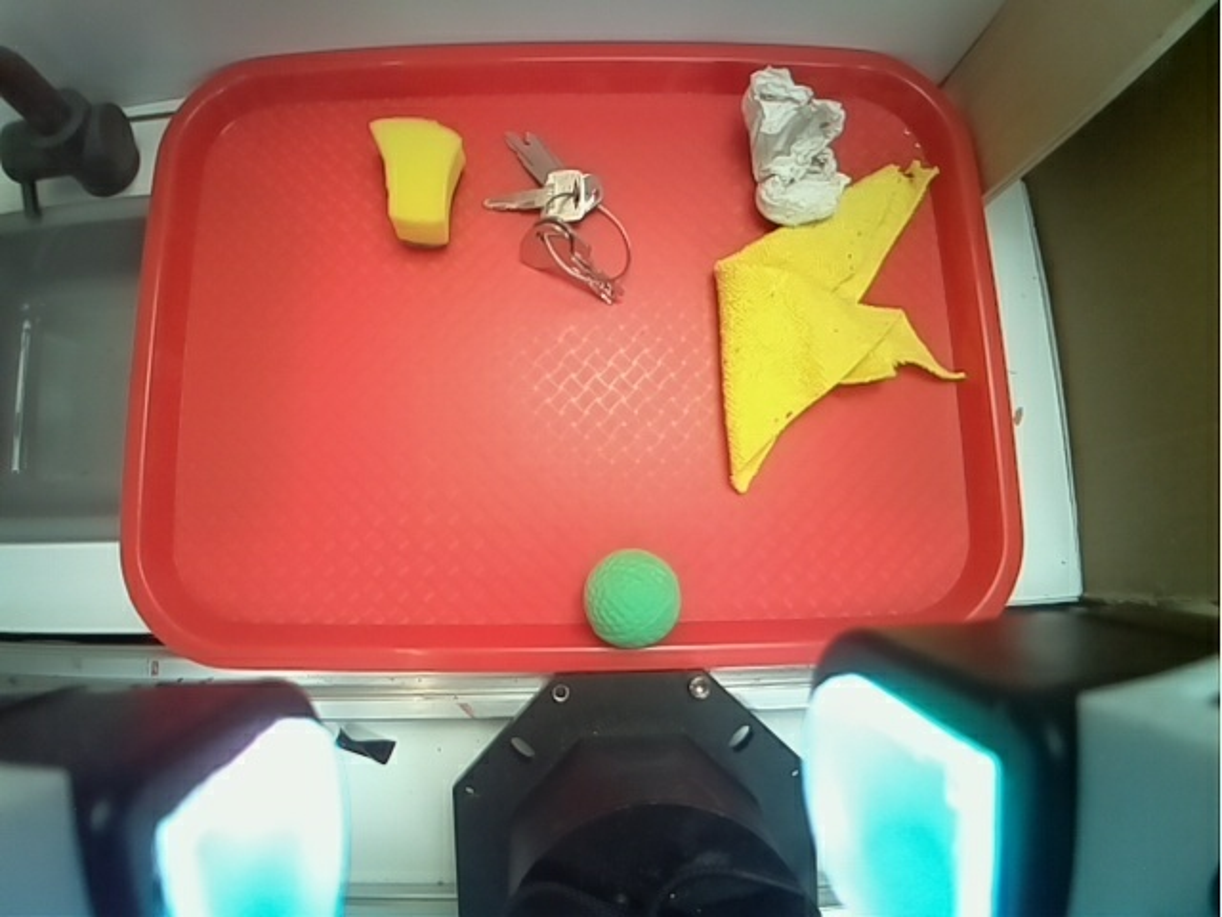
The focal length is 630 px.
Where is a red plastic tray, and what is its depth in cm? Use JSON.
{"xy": [209, 344], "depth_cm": 29.7}
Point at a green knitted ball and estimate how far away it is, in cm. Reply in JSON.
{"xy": [632, 595], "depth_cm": 25.4}
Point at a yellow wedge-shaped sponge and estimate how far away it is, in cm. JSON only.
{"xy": [421, 178], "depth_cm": 28.7}
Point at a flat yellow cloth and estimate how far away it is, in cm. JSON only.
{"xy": [812, 333], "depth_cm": 28.6}
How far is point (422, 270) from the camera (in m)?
0.305
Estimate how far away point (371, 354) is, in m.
0.299
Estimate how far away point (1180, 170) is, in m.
0.232
